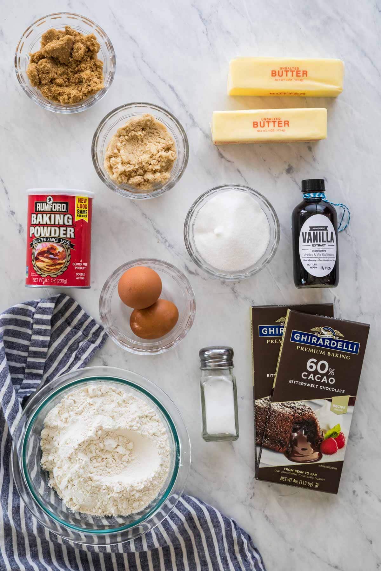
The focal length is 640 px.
What is the true length of the stick of unsalted butter at [268, 125], not its size in pixels?
12.0cm.
is the clear glass bowl at [49, 496] over 8cm wide
Yes.
Please tell me the depth of the clear glass bowl at [49, 496] as seen from the camera.
62.6cm.
Set the gripper width for the glass bowl of light brown sugar at [64, 62]: how wide is it?
10.3cm.
How far should the jaws open to grab the dark glass bottle at [315, 239]?
4.6cm.
